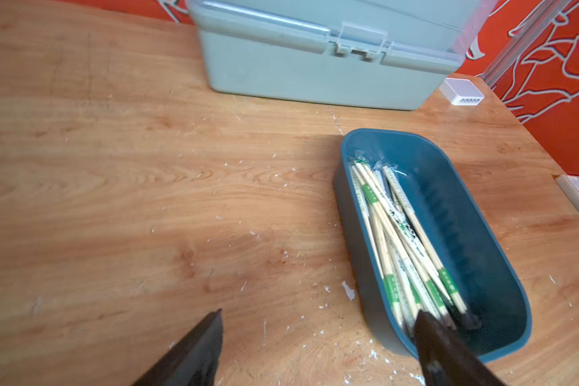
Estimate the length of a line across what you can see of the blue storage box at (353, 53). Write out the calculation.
True span ≈ 38.9 cm
Edges: (203, 53), (464, 53)
Apparent span = 464 − 203 = 261 px
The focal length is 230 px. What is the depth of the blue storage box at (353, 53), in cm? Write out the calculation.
Distance = focal length × true span / apparent span = 230 × 38.9 / 261 = 34.3 cm
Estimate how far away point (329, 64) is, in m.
0.326
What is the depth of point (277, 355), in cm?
19.8
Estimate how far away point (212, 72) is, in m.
0.308
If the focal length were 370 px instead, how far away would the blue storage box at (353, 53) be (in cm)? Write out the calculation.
Distance = focal length × true span / apparent span = 370 × 38.9 / 261 = 55.1 cm
